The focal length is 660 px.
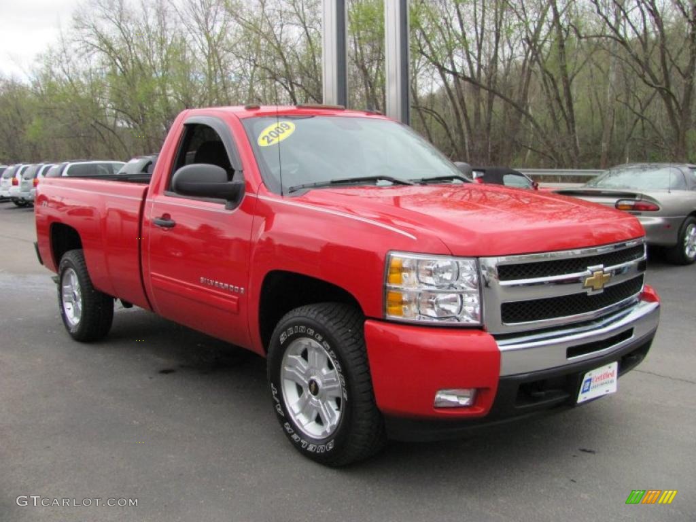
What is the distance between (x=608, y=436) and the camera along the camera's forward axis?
378 cm

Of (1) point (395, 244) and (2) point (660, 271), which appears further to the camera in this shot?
(2) point (660, 271)

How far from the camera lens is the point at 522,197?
3830mm

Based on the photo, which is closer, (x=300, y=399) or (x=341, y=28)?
(x=300, y=399)

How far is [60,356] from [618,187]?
26.6 ft

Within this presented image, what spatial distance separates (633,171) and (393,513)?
8892 mm

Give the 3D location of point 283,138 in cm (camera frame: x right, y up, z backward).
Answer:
(-42, 78, -419)

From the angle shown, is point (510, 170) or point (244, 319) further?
point (510, 170)

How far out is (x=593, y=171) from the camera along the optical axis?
61.0 feet

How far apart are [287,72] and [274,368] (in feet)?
96.8

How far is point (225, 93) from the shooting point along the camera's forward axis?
34.8 metres

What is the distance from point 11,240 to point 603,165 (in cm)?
2635

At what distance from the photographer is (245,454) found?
3.63 metres

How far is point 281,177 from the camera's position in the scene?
3.92 m

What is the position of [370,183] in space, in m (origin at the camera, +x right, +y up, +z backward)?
(0.14, 0.48, -4.06)

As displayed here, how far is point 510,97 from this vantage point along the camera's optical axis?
31.0m

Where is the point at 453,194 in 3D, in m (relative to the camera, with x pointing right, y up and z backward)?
(0.61, 0.38, -3.80)

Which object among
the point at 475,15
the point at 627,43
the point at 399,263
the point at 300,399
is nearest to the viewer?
the point at 399,263

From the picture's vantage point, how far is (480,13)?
2723cm

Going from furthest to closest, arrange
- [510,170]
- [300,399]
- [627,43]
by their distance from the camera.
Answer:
[627,43]
[510,170]
[300,399]

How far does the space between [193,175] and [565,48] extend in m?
24.9

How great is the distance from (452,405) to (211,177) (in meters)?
1.94

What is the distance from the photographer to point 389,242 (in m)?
3.01
